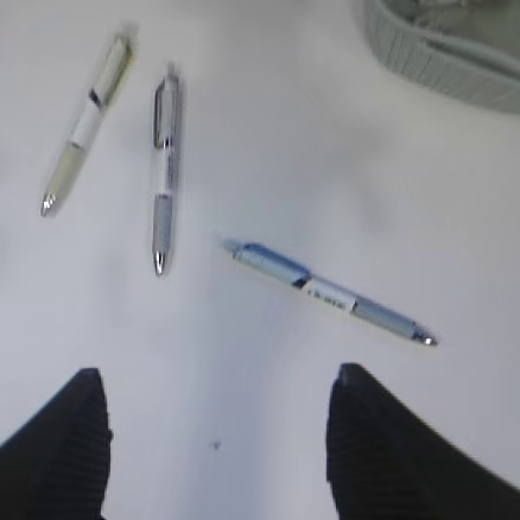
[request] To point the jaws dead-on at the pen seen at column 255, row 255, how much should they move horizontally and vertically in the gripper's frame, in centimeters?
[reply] 3.1cm to the right / 8.0cm down
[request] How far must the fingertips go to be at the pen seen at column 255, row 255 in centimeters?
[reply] 25.8cm
